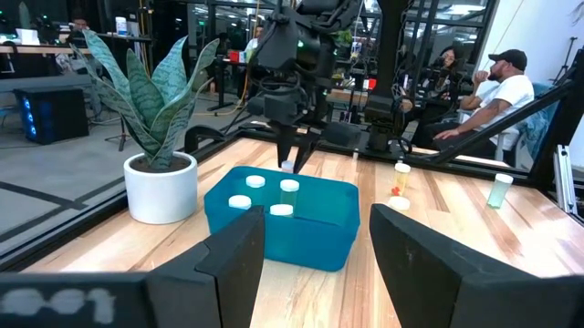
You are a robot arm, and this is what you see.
Relative to the end effector, the round cap at (240, 201) falls on the left.
For the fingertips to be even with the round cap at (240, 201), the arm must advance 8.9 inches.
